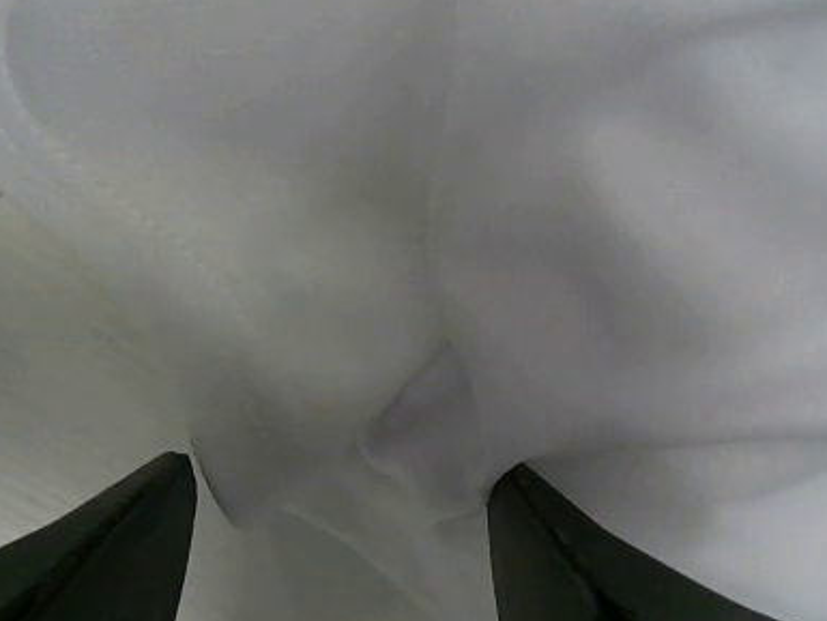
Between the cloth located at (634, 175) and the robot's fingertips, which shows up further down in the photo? the robot's fingertips
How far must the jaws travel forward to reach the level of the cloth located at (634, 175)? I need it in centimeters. around 3.0 centimeters
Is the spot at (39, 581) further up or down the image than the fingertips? down
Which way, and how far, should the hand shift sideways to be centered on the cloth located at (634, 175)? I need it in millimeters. 48 millimeters right
